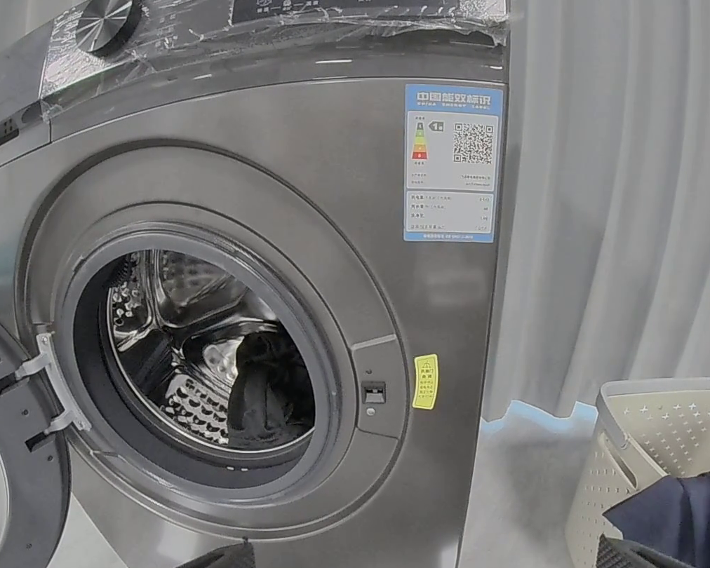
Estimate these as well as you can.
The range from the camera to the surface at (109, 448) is 39.8 cm.
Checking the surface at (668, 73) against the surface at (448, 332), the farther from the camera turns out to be the surface at (668, 73).
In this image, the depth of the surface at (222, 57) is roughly 24.5 cm.
